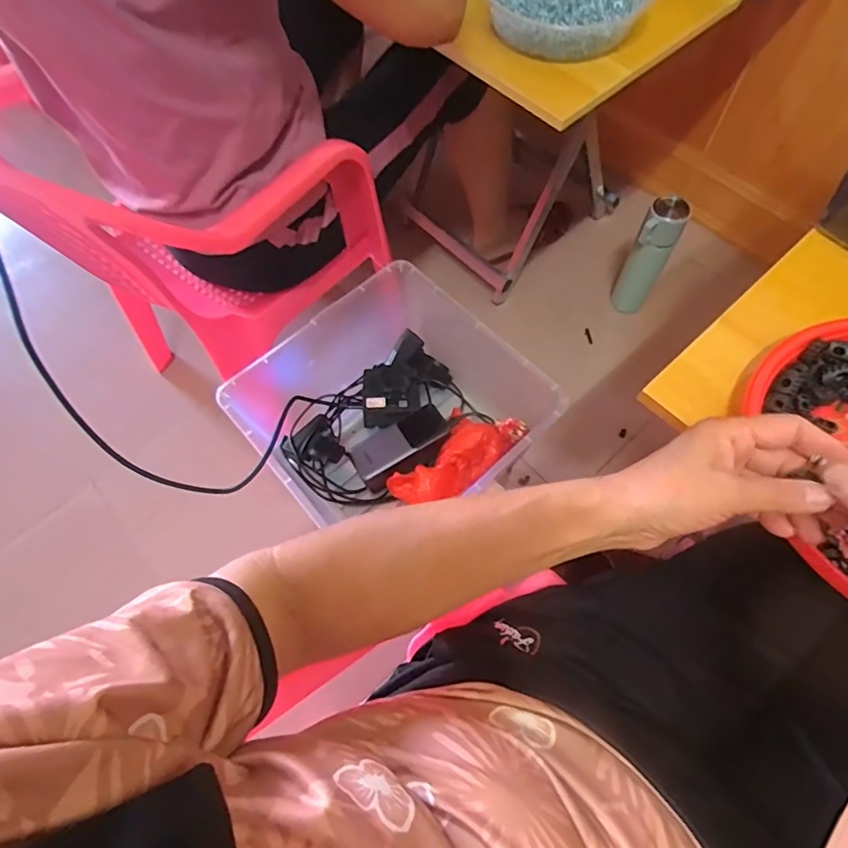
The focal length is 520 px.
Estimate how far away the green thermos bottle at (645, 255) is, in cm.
98.2
